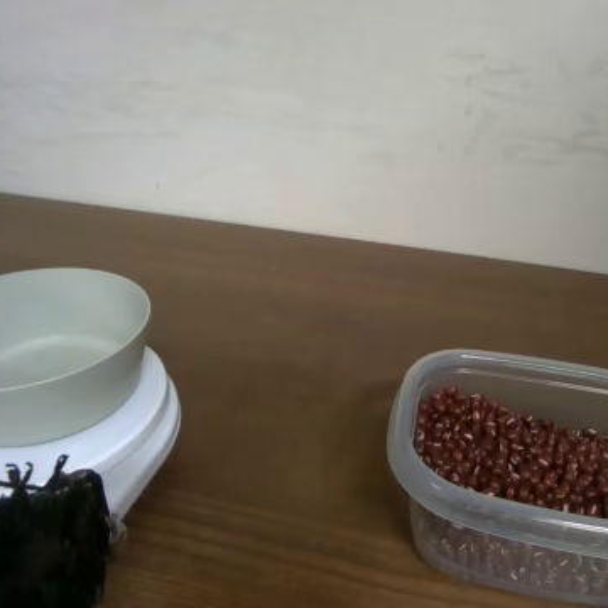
Where is the bowl @ <14, 353> left-right relative to the gripper fingers, and how far in cm? Format: JSON Count right as positive. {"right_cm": -22.1}
Forward distance along the tool axis, fingertips to the bowl @ <14, 353> in cm? Format: JSON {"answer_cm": 21.2}
